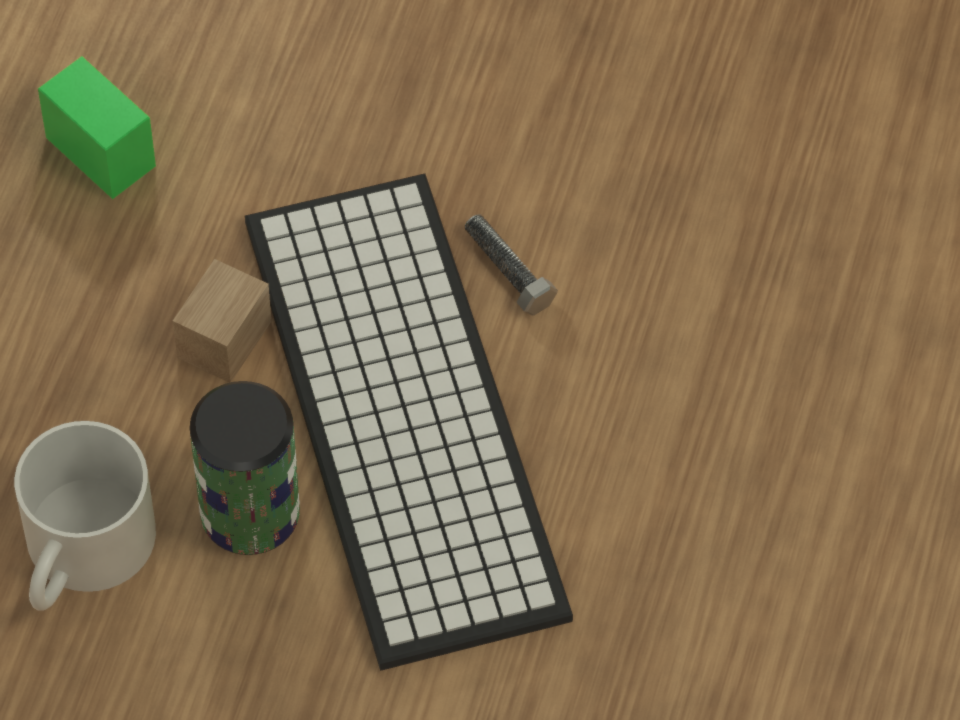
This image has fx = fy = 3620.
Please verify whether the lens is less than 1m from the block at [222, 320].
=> No.
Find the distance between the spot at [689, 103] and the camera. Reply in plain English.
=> Maybe 2.57m.
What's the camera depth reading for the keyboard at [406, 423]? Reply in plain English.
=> 2.42m from the camera.
